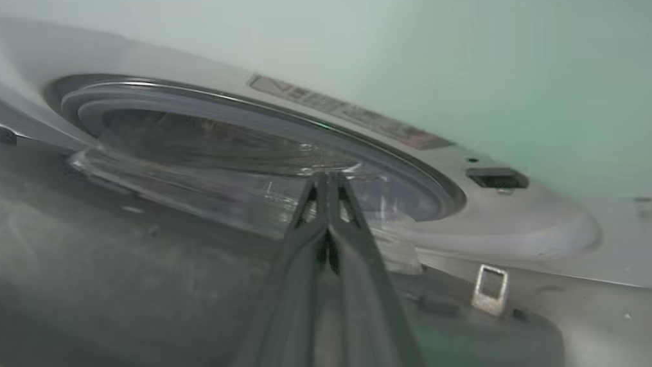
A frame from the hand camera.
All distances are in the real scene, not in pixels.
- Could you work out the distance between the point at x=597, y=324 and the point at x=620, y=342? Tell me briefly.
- Roughly 0.033 m.
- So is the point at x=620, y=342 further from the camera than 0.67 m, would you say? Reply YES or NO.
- NO
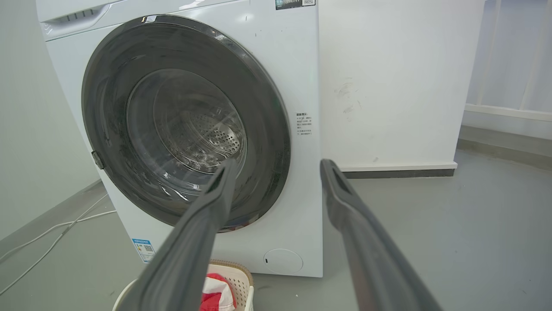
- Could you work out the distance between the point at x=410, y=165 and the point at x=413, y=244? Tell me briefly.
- Roughly 0.481 m.
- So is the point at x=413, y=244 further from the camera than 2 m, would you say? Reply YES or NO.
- NO
